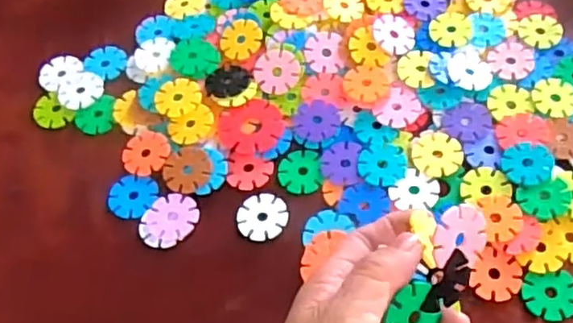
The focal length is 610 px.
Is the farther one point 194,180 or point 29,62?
point 29,62

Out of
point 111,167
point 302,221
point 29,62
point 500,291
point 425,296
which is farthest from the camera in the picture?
point 29,62

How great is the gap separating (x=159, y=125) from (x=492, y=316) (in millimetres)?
248

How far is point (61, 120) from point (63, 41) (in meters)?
0.074

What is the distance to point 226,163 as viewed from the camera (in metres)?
0.407

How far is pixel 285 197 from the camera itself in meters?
0.394

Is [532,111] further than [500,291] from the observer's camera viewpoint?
Yes

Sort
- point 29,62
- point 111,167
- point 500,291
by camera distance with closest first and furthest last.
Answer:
point 500,291 < point 111,167 < point 29,62

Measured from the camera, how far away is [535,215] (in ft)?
1.164

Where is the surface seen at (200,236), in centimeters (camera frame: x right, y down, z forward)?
(-5.3, 4.7, 38.7)

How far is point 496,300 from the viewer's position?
33.9cm

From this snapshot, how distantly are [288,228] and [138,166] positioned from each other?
111 millimetres

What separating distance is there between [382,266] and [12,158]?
29.6 centimetres

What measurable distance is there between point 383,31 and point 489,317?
20.9 centimetres

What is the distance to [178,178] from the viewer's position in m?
0.405

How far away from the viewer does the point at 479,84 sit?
40.9cm

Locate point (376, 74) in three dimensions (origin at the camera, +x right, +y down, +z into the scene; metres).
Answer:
(0.063, -0.060, 0.424)

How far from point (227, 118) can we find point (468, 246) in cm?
20.5

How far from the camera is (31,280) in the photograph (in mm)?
381

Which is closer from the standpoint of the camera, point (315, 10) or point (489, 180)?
point (489, 180)

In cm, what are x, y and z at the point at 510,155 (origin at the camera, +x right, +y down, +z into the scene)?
(14.2, -0.4, 37.8)

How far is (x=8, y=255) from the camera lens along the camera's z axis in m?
0.393

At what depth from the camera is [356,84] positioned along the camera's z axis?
42.0 cm
